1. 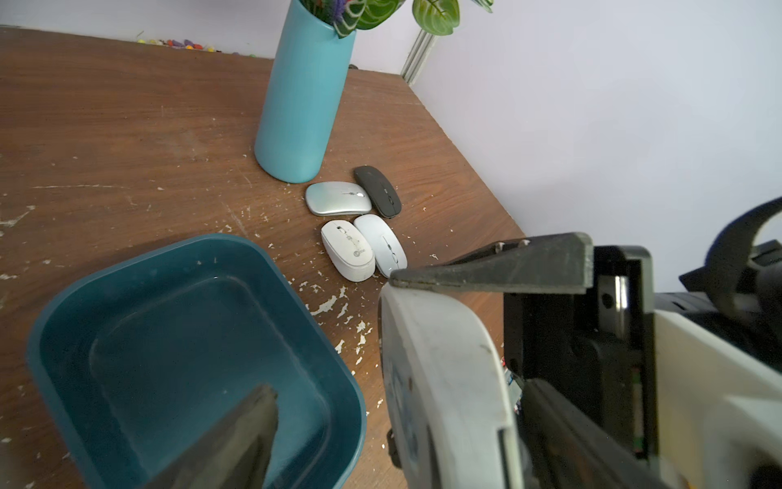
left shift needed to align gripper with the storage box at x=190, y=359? yep
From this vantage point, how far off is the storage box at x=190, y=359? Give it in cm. roughly 25.7 centimetres
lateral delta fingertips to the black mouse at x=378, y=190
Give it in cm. 2.8 centimetres to the left
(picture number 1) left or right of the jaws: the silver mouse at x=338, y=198 left
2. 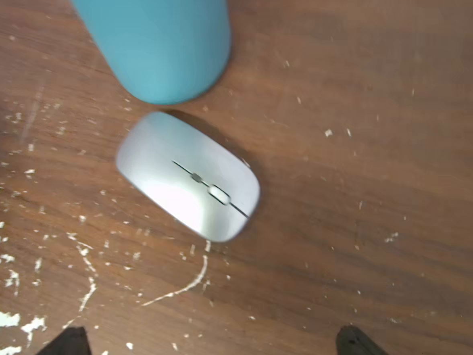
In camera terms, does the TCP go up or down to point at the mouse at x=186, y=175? up
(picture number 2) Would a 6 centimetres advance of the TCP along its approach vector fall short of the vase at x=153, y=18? yep
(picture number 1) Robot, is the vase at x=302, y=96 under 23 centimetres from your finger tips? nope
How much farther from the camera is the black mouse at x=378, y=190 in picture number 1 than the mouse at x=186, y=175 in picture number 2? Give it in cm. 29.7 centimetres
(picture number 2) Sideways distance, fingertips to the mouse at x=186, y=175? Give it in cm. 1.5 centimetres to the left
